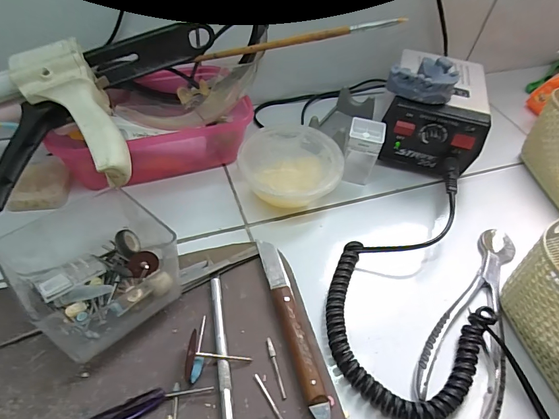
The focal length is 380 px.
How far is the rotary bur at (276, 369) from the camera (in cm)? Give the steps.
Edge pixels: (267, 337), (285, 399)
Real size across the view ~ 4.7 cm
Apparent size = sqrt((285 - 267)**2 + (399 - 337)**2) = 65 px
Distance = focal length * real size / apparent size = 380 * 4.7 / 65 = 27.5 cm
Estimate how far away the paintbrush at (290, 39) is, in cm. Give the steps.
Edge pixels: (194, 61), (405, 17)
Real size across the view ~ 18.4 cm
Apparent size = sqrt((405 - 194)**2 + (61 - 17)**2) = 216 px
Distance = focal length * real size / apparent size = 380 * 18.4 / 216 = 32.4 cm
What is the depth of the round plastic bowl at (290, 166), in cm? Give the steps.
Edge pixels: (237, 161), (344, 161)
Real size across the view ~ 11.0 cm
Apparent size = 344 - 237 = 107 px
Distance = focal length * real size / apparent size = 380 * 11.0 / 107 = 39.1 cm
